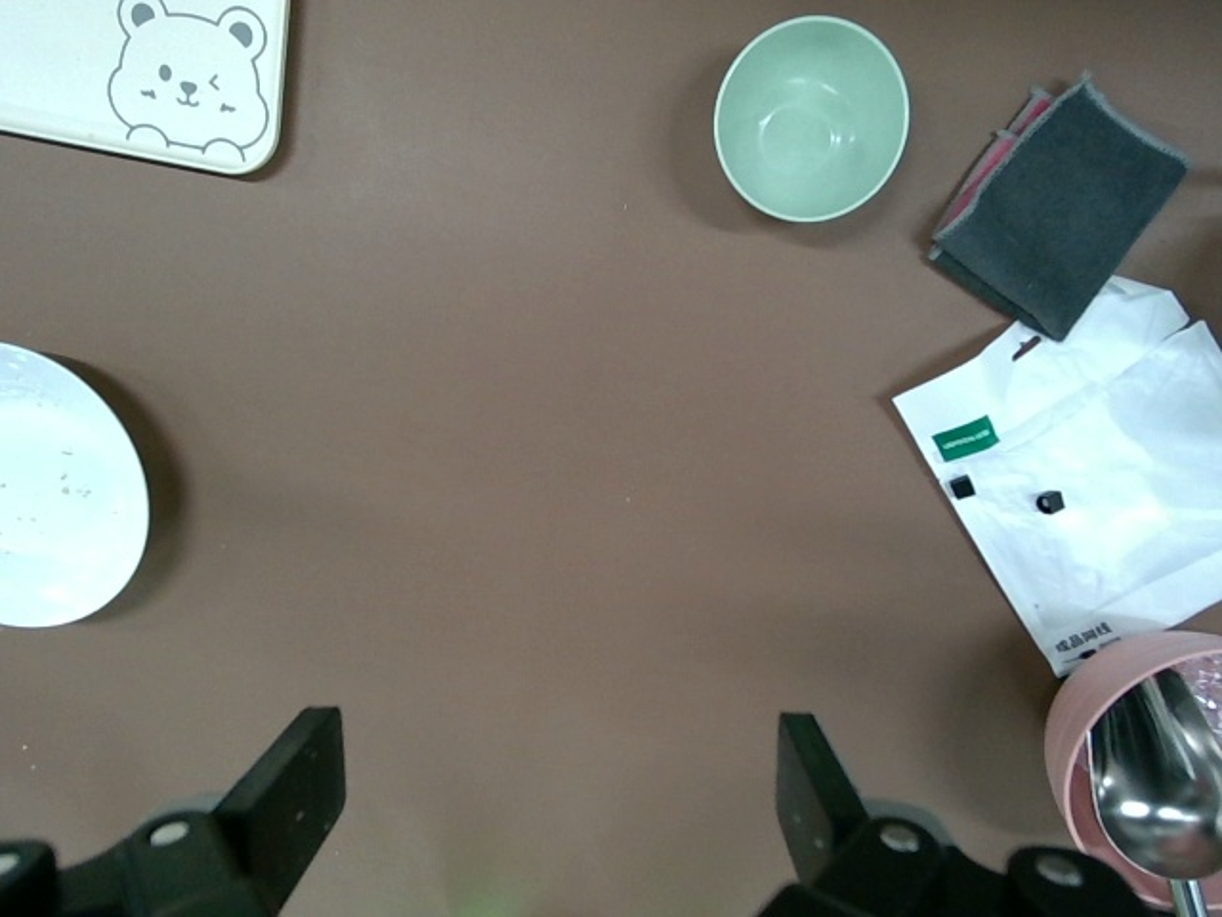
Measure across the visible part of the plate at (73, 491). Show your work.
True size: about 19.4 cm
Opposite edges: (74, 375), (74, 619)
Size in the image = 619 - 375 = 244 px
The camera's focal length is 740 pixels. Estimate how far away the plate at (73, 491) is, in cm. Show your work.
Distance from the camera = focal length * true size / size in the image = 740 * 19.4 / 244 = 58.8 cm
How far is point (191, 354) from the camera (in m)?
0.564
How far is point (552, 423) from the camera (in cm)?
56.1
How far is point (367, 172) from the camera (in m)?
0.529
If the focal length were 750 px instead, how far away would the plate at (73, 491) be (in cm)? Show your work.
Distance from the camera = focal length * true size / size in the image = 750 * 19.4 / 244 = 59.6 cm
